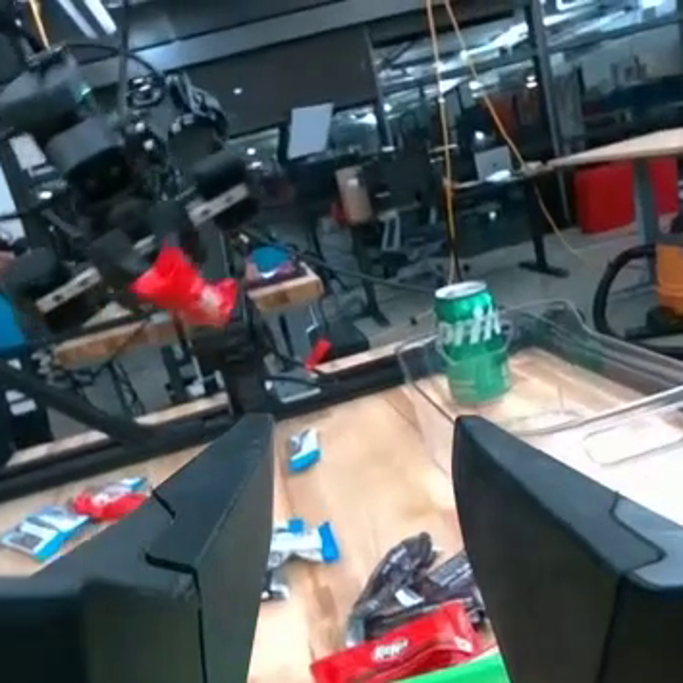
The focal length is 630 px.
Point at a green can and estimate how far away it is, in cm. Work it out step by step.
Pixel: (465, 311)
Opposite edges: (455, 283), (487, 400)
Span in the image = √((487 - 455)² + (400 - 283)²) = 121 px
Actual span ≈ 12.6 cm
Depth = focal length · actual span / span in the image = 630 · 12.6 / 121 = 65.6 cm
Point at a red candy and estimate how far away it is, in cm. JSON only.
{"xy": [431, 645], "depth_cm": 33.4}
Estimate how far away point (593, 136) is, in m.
4.502
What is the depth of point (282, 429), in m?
0.751
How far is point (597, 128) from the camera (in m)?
4.486
